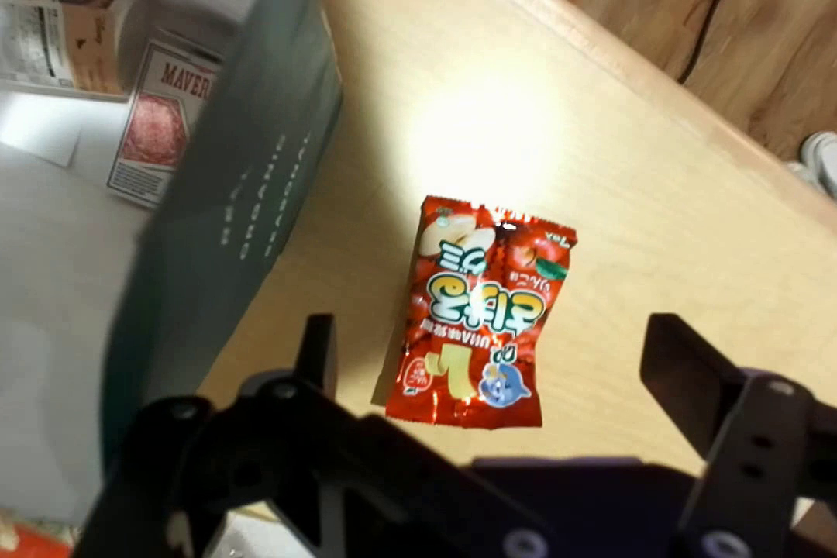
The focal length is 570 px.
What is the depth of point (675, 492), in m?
0.09
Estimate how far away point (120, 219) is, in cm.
34.5
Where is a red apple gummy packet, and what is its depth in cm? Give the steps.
Position in the image: (493, 253)
Edge pixels: (462, 427), (502, 208)
Size in the image = √((502 - 462)² + (427 - 208)²) = 223 px
Physical size ≈ 14.2 cm
Distance = focal length · physical size / size in the image = 570 · 14.2 / 223 = 36.3 cm
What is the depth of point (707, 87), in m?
1.15
